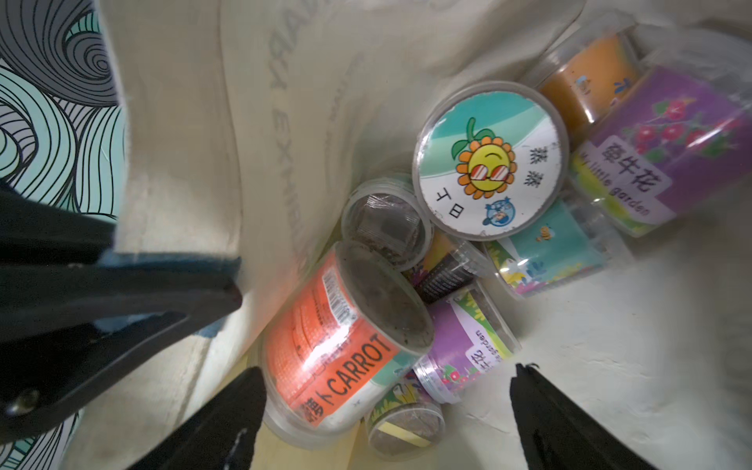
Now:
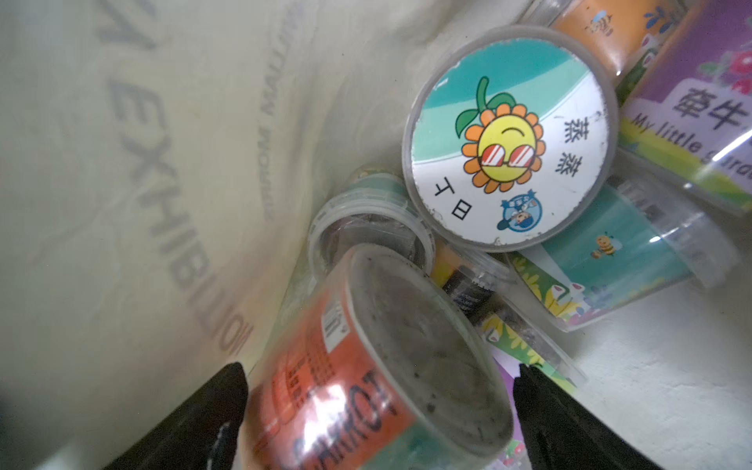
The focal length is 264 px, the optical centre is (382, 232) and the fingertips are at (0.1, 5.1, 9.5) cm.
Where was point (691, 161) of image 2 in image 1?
[604, 191]
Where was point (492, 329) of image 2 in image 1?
[459, 293]
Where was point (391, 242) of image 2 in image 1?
[400, 221]
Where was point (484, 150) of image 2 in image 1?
[473, 169]
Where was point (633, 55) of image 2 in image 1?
[603, 111]
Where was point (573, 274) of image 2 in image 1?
[523, 254]
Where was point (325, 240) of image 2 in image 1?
[355, 212]
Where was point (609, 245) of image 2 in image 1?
[547, 233]
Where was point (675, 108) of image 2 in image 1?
[603, 153]
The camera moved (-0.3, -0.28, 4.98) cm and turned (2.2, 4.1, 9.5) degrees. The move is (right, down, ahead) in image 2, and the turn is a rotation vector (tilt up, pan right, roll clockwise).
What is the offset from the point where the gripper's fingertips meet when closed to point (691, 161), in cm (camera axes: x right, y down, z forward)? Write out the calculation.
In image 1: (604, 191)
Lens distortion: small
Corrected for the turn = (604, 191) rotated by (-2.2, -4.1, -9.5) degrees = (564, 171)
Parallax in x = 564 - 691 = -127 px
Pixels from centre = 564 - 382 = 182 px
Depth = (focal length × move right - pixels from centre × move ahead) / parallax = (264 × (-0.3) - 182 × 4.98) / (-127) = (-79.2 - 906.36) / (-127) = -985.56 / (-127) = 7.8 cm
Right of the camera ≈ 9.1 cm
Down from the camera ≈ -1.9 cm
Offset = (right, down, depth) - fingertips = (9.1, -1.9, 7.8) - (0.1, 5.1, 9.5) = (9.0, -7.0, -1.7) cm
Would closing now pinch that exact spot? no
